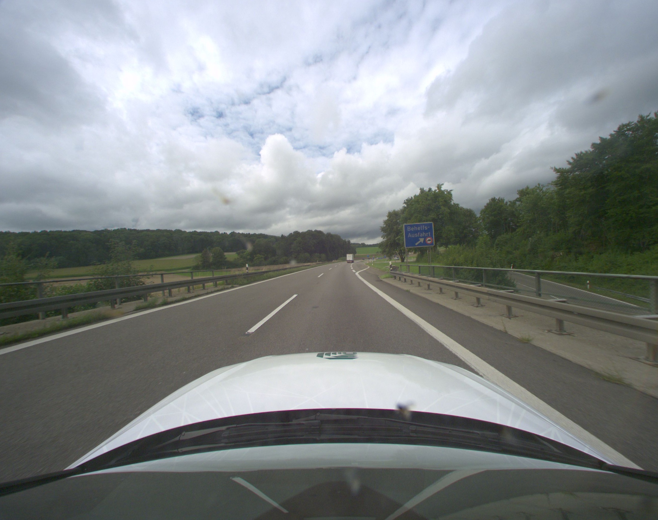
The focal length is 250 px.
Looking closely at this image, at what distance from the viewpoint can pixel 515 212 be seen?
6240 centimetres

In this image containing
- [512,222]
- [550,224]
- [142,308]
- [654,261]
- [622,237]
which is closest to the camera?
[142,308]

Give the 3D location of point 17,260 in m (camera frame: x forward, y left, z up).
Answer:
(9.89, 12.71, -0.08)

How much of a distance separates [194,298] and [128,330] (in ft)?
15.9

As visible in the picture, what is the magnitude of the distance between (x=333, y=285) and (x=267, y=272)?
33.5ft

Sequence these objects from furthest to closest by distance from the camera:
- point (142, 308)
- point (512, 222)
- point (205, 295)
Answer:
point (512, 222), point (205, 295), point (142, 308)

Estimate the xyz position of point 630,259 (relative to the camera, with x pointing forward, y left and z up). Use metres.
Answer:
(27.65, -33.38, -0.07)

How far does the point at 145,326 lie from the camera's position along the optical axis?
5.70 metres

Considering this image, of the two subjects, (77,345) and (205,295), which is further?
(205,295)

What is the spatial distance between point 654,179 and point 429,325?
4396cm

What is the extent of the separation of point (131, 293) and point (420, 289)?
11.0 m

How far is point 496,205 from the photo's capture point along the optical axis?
6713 cm

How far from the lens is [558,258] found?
3883 centimetres

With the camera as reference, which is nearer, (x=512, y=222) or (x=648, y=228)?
(x=648, y=228)

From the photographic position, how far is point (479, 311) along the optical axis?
6.58m

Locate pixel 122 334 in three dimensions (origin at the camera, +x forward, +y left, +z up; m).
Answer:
(5.13, 4.40, -1.55)

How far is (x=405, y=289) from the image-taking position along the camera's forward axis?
12284 millimetres

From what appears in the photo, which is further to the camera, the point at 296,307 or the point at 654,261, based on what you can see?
the point at 654,261

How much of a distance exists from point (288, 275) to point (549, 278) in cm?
3954

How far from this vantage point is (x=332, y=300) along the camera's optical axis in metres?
9.24

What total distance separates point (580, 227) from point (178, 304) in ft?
183

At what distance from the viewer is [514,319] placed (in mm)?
5598

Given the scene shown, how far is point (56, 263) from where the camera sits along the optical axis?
10955 mm
